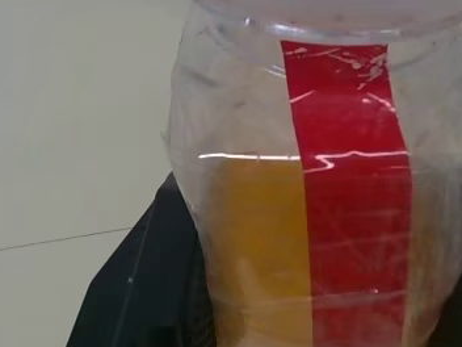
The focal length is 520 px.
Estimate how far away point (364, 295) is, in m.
0.06
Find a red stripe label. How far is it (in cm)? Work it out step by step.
Pixel: (353, 153)
Endpoints: (309, 242), (409, 236)
Apparent size = sqrt((409 - 309)^2 + (242 - 236)^2) = 100 px
Real size ≈ 1.2 cm
Depth = focal length * real size / apparent size = 520 * 1.2 / 100 = 6.2 cm
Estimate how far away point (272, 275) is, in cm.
6.2
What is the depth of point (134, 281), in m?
0.06
